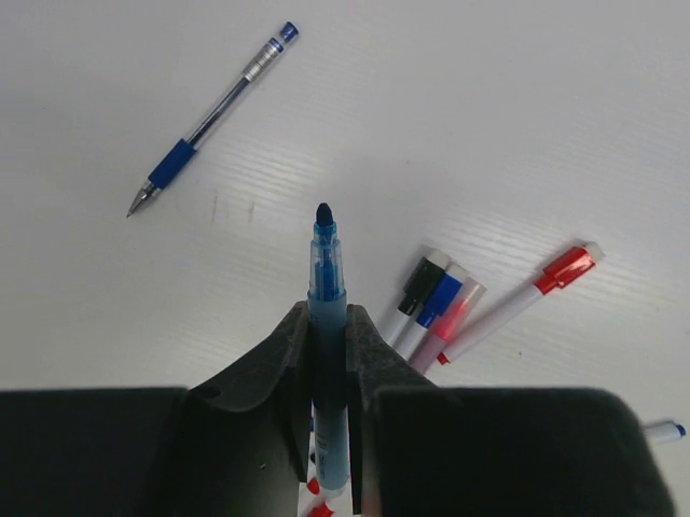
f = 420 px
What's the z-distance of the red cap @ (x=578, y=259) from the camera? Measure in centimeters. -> Approx. 24.0 cm
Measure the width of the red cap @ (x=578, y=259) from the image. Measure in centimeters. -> Approx. 1.5 cm
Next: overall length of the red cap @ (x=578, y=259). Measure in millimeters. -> Approx. 42 mm
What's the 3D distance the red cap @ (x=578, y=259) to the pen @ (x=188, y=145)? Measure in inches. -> Approx. 9.0 in
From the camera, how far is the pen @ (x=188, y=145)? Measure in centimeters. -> Approx. 22.7 cm
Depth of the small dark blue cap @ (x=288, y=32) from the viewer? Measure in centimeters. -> Approx. 22.1 cm
